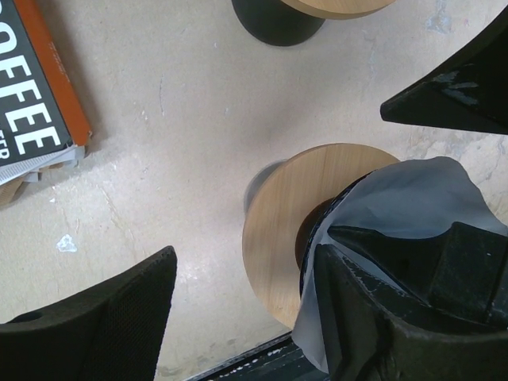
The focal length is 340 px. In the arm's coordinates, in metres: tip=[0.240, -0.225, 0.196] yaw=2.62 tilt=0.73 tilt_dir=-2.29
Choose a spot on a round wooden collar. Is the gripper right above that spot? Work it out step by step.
Round wooden collar: pixel (309, 180)
Spot straight below the gripper: (239, 227)
Gap right in the picture ≈ 0.038 m
Gap up in the picture ≈ 0.026 m
Picture right, in the arm's axes = (cos(yaw), sin(yaw)) = (cos(2.62), sin(2.62)) = (-0.867, 0.498)
Picture up, in the arm's axes = (-sin(yaw), cos(yaw)) = (-0.498, -0.867)
Move = gap right × picture right + gap up × picture up = 0.038 × (-0.867, 0.498) + 0.026 × (-0.498, -0.867) = (-0.046, -0.004) m
New position = tip + move = (0.240, -0.225) + (-0.046, -0.004) = (0.194, -0.229) m
Length of the move = √((-0.046)² + (-0.004)²) = 0.046 m
Lined up (within 0.02 m)? 0.046 ≥ 0.02, so no
